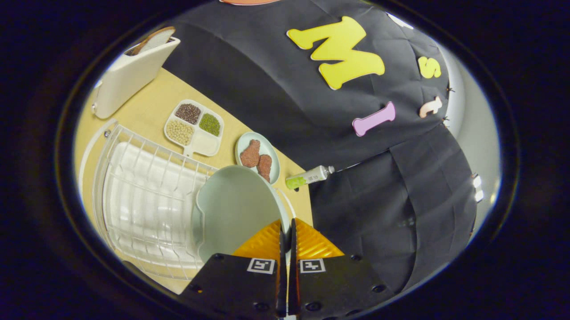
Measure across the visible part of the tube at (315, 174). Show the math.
Physical size: about 20.7 cm
Opposite edges: (286, 184), (334, 168)
Size in the image = sqrt((334 - 286)^2 + (184 - 168)^2) = 51 px
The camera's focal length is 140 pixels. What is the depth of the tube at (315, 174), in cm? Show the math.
Depth = focal length * physical size / size in the image = 140 * 20.7 / 51 = 56.8 cm
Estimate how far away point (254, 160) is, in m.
0.475
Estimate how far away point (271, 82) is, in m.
0.440
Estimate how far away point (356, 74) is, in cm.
42.5
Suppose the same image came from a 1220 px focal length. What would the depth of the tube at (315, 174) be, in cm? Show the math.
Depth = focal length * physical size / size in the image = 1220 * 20.7 / 51 = 495.2 cm
